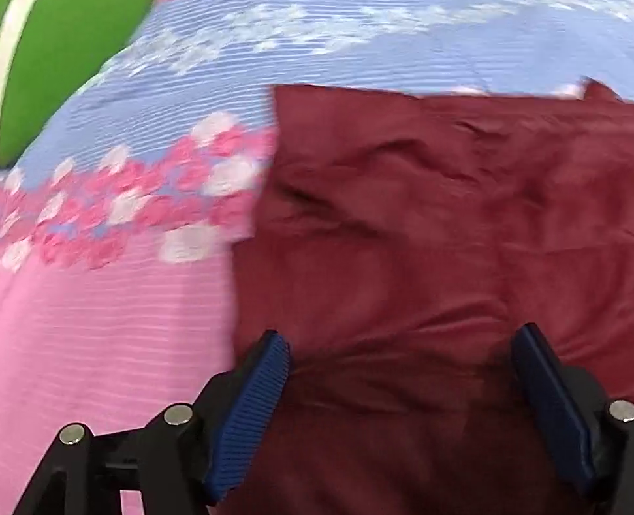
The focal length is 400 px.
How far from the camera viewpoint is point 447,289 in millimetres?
128

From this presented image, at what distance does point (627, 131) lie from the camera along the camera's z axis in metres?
0.15

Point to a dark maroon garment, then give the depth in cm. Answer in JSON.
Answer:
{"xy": [529, 220], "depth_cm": 13.7}

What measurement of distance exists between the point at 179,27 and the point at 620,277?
42.5 centimetres

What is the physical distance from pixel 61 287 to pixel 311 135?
189mm

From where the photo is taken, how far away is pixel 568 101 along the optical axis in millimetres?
163

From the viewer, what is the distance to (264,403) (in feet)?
0.33

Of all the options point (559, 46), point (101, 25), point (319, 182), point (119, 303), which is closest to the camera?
point (319, 182)

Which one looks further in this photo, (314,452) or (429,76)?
(429,76)

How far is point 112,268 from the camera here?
0.22 m

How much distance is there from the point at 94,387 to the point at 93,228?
12.2cm

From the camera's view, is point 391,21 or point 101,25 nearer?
point 391,21

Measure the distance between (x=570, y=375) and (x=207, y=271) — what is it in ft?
0.57

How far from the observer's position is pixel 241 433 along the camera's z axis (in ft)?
0.28

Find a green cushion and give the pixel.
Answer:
(33, 44)

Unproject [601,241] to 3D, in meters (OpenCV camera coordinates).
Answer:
(0.107, -0.005, 0.124)

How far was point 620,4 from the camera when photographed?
0.25m

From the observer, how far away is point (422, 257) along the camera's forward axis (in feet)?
0.45

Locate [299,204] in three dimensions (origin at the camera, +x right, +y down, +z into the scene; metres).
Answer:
(-0.007, -0.022, 0.163)
